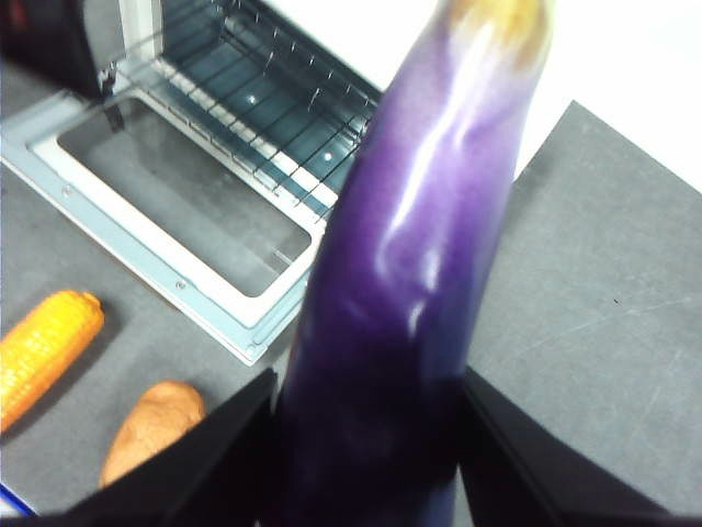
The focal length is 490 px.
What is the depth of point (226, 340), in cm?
39.8
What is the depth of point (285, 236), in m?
0.49
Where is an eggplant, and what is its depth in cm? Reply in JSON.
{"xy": [406, 298], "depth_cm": 8.4}
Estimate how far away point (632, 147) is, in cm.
73.5
